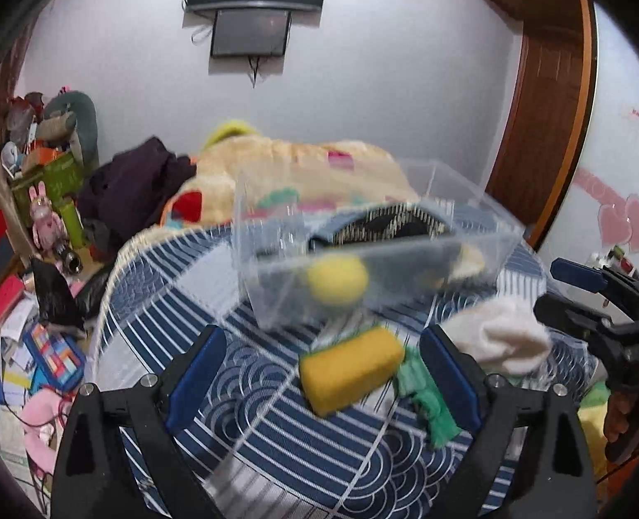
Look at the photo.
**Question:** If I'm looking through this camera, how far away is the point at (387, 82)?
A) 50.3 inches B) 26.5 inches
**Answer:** A)

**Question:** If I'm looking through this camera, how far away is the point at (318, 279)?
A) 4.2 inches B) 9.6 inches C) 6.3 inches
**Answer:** C)

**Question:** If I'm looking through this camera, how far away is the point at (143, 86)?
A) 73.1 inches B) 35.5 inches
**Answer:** B)

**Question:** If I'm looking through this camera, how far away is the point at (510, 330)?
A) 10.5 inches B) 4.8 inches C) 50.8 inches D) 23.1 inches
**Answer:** B)

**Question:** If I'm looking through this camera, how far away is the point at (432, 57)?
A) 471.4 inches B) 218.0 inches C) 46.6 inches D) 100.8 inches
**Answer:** C)

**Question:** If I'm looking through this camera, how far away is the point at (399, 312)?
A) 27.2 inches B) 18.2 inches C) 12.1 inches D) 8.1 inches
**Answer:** D)

